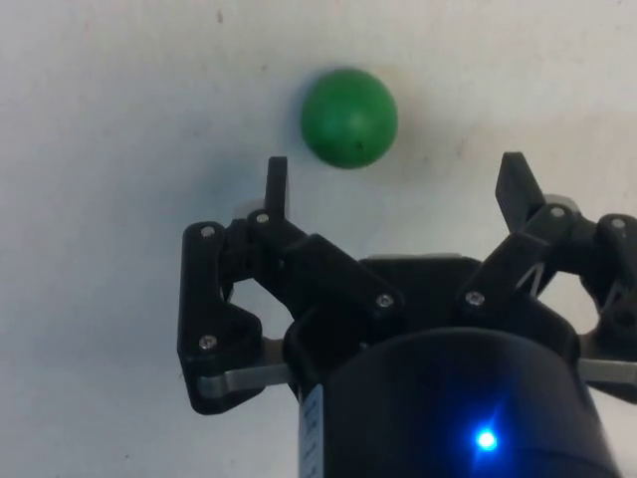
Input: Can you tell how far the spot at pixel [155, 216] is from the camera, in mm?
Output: roughly 334 millimeters
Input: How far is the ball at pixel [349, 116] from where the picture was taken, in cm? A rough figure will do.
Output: roughly 27 centimeters
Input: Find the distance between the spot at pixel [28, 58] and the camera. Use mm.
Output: roughly 273 millimeters
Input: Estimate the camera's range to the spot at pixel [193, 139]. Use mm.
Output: roughly 303 millimeters
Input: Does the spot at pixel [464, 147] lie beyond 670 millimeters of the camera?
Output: no
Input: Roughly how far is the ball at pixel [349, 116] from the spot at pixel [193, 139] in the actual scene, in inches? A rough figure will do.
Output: roughly 3 inches
